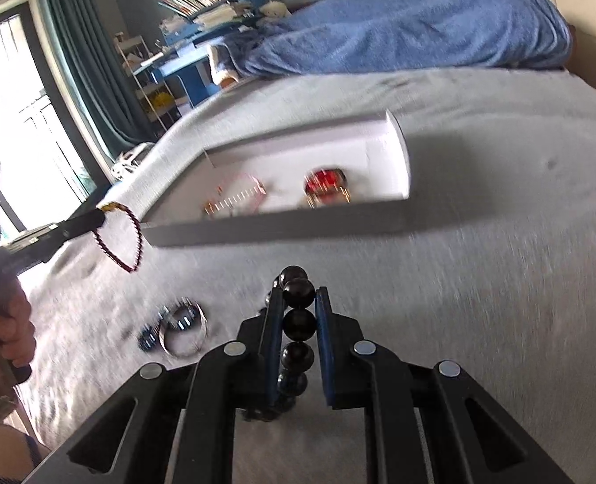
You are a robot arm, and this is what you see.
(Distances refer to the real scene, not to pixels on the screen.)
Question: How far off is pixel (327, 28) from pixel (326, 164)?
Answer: 33.2 inches.

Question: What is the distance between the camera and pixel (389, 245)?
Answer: 8.1 inches.

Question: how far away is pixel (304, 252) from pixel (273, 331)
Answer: 5.4 inches.

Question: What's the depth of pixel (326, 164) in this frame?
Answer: 12.5 inches.

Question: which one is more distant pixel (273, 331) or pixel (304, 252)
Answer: Pixel (304, 252).

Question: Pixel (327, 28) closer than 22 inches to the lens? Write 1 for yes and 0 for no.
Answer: 0

